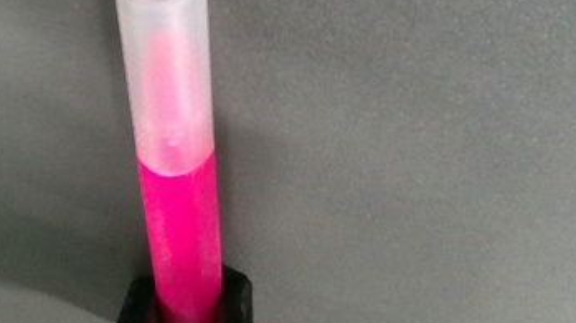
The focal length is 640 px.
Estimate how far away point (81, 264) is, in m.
0.152
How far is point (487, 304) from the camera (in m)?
0.161
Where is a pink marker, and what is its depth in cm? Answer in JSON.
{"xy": [164, 22], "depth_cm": 10.6}
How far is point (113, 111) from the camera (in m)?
0.129
